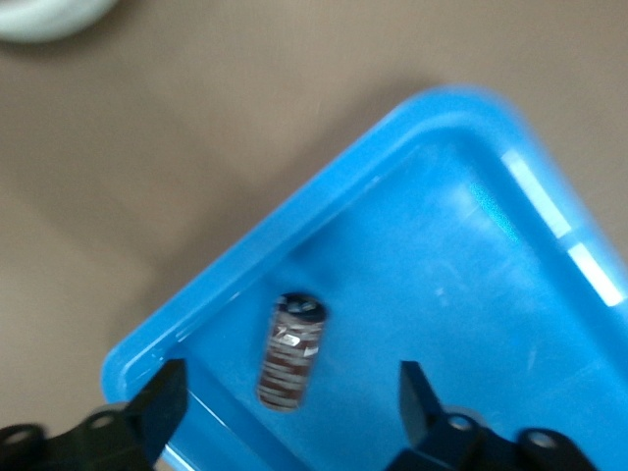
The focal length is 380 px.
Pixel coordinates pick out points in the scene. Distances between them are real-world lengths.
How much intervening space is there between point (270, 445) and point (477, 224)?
19.4 centimetres

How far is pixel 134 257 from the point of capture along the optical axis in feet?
0.73

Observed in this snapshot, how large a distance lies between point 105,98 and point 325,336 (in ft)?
0.58

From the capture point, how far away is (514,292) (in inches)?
8.07

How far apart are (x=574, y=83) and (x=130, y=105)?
0.22 m

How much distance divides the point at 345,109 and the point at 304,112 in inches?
0.81

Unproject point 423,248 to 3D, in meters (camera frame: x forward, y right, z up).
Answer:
(0.202, 0.056, -0.005)

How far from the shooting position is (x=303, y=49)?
0.18 meters

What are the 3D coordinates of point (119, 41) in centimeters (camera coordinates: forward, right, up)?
(18.7, -9.8, 9.8)

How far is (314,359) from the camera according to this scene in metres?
0.23

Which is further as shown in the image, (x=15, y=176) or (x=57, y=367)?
(x=57, y=367)

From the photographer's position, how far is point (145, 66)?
19.0cm

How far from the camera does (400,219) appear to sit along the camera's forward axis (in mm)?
199

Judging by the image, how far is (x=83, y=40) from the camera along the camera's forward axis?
0.19m

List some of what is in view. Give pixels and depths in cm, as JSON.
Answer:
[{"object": "electrolytic capacitor", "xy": [291, 351], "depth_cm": 20.4}]

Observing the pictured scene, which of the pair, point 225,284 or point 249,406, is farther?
point 249,406

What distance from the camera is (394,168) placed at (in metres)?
0.19

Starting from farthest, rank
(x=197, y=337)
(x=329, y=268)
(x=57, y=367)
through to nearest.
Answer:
1. (x=57, y=367)
2. (x=197, y=337)
3. (x=329, y=268)
